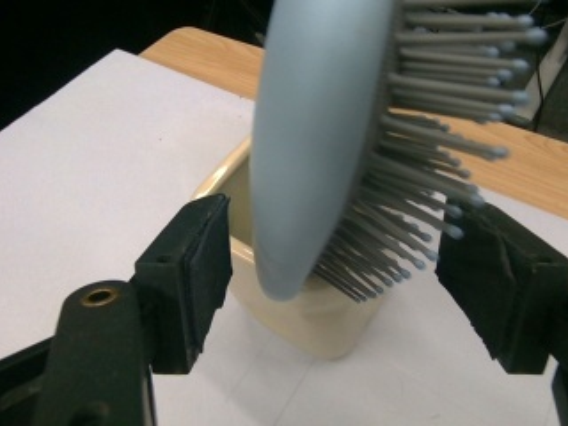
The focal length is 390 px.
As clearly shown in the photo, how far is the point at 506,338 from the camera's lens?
0.250ft

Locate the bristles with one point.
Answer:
(425,178)

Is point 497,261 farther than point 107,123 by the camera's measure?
No

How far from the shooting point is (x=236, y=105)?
0.381 m

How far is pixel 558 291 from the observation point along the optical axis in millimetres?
69

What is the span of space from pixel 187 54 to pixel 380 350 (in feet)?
1.364

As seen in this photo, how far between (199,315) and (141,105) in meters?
0.368

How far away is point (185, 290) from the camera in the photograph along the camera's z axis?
0.249 ft

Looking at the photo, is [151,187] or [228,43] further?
[228,43]

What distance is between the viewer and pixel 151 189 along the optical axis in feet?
1.086

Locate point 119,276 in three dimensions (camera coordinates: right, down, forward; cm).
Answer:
(-11.8, 4.6, 28.5)

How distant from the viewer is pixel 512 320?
0.245 feet

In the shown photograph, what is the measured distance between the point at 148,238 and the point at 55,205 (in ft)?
0.325

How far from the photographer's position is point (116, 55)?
463 millimetres

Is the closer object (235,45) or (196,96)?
(196,96)

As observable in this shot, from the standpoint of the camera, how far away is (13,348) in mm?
265

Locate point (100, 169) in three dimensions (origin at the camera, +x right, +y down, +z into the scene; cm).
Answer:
(-16.4, -3.9, 35.4)

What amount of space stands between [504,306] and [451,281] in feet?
0.066
